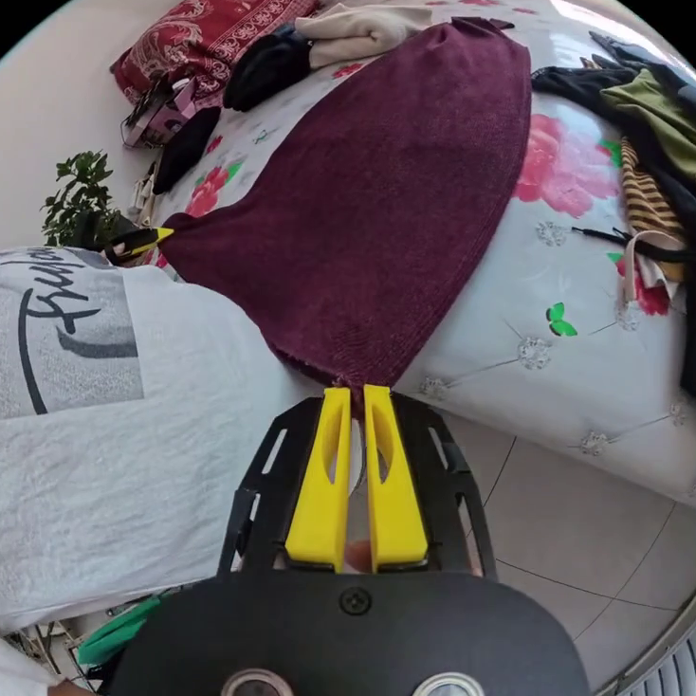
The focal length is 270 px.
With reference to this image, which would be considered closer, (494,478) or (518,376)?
(518,376)

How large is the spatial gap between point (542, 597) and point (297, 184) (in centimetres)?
146.2

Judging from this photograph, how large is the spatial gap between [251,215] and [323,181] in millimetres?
136

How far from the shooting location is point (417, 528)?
2.21 inches

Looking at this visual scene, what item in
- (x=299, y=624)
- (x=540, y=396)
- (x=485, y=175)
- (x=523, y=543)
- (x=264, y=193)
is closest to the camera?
(x=299, y=624)

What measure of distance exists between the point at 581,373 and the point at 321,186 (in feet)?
1.285

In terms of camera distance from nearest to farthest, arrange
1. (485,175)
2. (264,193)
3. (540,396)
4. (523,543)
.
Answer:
(540,396)
(485,175)
(264,193)
(523,543)

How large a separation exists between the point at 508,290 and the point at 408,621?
28.7cm

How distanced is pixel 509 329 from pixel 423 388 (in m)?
0.111

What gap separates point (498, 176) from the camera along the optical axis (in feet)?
0.845

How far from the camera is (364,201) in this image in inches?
12.44

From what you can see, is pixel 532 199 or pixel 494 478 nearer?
pixel 532 199

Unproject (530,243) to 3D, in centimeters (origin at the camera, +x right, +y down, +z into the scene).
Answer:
(19.5, -12.1, 24.3)

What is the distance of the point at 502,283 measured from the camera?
25.1 cm

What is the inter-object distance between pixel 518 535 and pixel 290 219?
3.782 ft

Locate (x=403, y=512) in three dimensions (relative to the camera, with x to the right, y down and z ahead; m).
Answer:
(0.015, 0.043, 0.061)

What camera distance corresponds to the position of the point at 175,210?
0.716m

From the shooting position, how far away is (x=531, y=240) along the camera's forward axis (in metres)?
0.243

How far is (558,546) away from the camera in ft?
1.985

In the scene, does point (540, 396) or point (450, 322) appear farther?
point (450, 322)

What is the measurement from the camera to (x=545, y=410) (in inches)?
8.40

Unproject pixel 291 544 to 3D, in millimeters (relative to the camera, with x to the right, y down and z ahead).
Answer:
(-14, 48, 53)

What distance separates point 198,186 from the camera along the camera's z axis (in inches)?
26.13
